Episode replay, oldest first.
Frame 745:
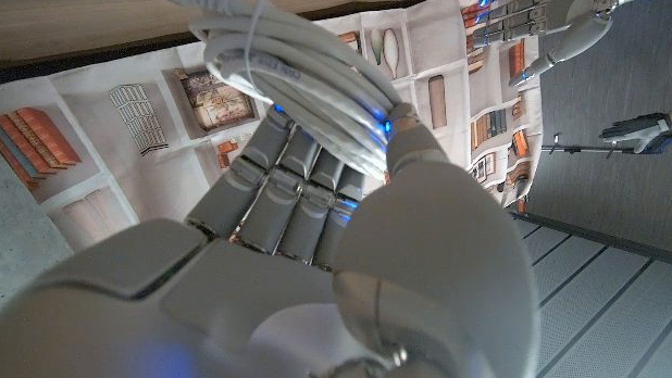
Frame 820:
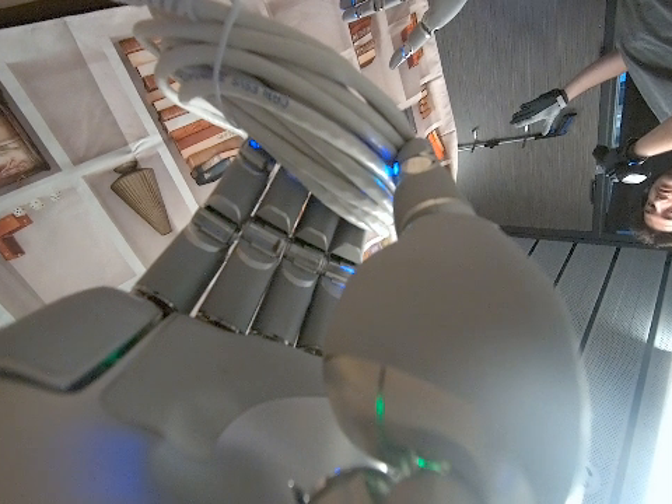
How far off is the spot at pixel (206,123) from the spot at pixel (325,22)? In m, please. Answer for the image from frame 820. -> 0.39 m.
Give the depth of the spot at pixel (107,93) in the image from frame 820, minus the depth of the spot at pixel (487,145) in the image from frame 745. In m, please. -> -0.48 m.
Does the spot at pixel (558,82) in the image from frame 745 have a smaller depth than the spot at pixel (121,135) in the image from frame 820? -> No.
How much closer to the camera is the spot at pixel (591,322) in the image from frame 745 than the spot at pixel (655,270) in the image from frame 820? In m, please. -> 0.30 m.
